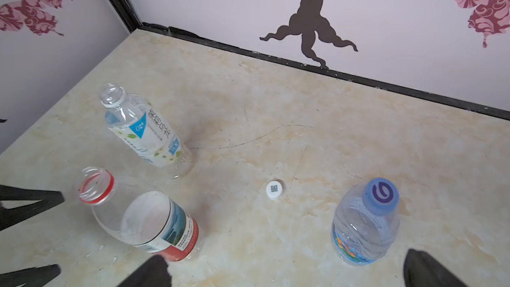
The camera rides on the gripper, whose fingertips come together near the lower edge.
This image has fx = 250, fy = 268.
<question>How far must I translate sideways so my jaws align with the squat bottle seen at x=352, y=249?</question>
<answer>The horizontal offset in the image from the tool tip to the squat bottle seen at x=352, y=249 is 8.0 cm to the right.</answer>
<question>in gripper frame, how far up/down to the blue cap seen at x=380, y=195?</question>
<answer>The up/down move of the end effector in its own frame that lines it up with the blue cap seen at x=380, y=195 is 7.0 cm down.</answer>
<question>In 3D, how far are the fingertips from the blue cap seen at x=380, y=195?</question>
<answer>The distance from the fingertips to the blue cap seen at x=380, y=195 is 16.2 cm.</answer>
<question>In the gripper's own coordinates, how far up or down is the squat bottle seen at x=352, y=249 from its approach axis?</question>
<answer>The up/down offset of the squat bottle seen at x=352, y=249 from the tool axis, in the tool frame, is 18.4 cm down.</answer>
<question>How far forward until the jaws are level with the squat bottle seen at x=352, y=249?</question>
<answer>Counting only the direction the gripper points, the squat bottle seen at x=352, y=249 is ahead of the jaw tips by 15.3 cm.</answer>
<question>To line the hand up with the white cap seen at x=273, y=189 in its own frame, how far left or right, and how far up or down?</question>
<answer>The alignment correction needed for the white cap seen at x=273, y=189 in the gripper's frame is 2.8 cm to the left and 20.1 cm down.</answer>
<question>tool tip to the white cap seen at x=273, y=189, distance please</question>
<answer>The separation between the fingertips and the white cap seen at x=273, y=189 measures 34.8 cm.</answer>
